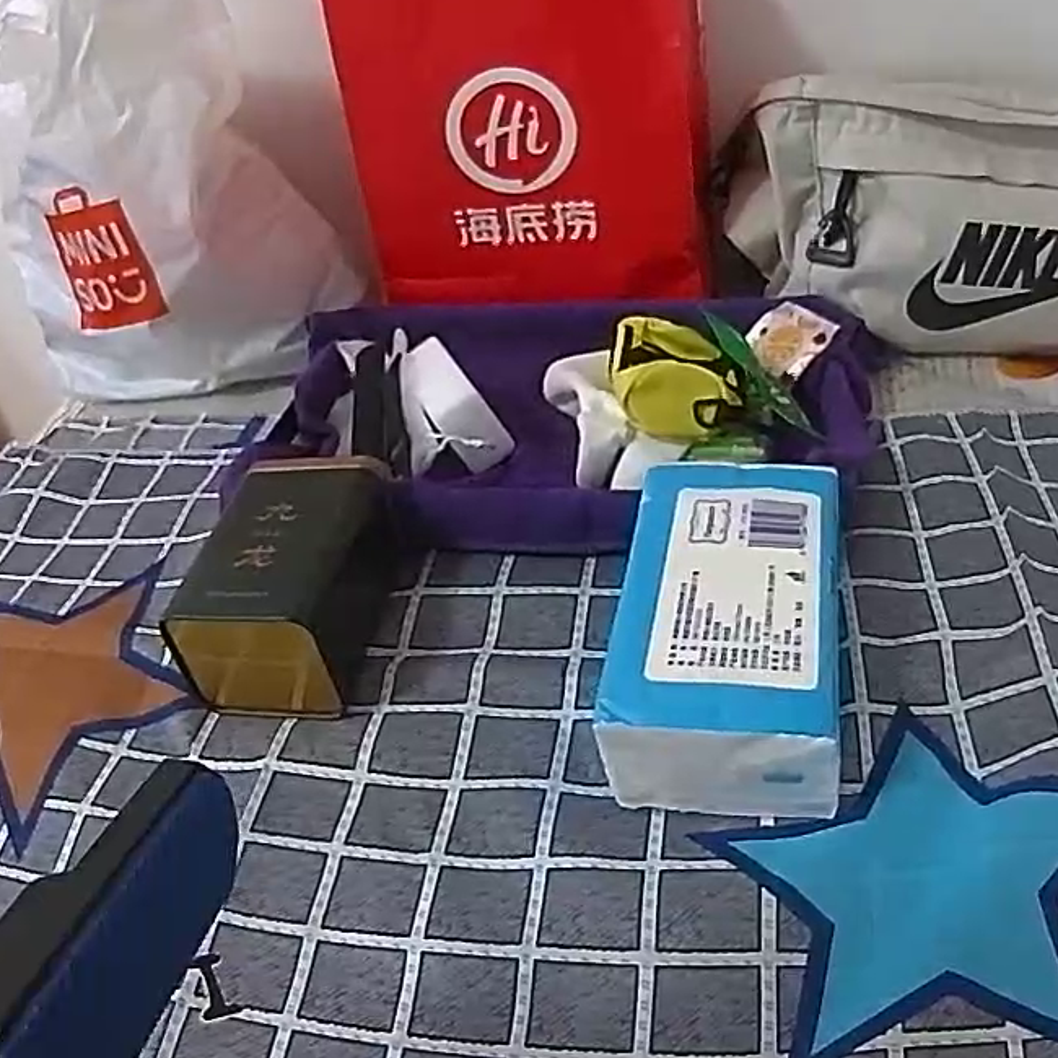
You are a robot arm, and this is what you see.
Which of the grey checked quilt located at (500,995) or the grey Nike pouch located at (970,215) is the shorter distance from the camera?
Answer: grey checked quilt
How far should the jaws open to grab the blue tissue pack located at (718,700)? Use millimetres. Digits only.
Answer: 88
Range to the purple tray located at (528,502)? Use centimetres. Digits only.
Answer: 49.5
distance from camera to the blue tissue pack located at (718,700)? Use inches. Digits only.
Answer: 14.1
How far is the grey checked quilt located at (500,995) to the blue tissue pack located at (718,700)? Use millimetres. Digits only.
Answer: 135
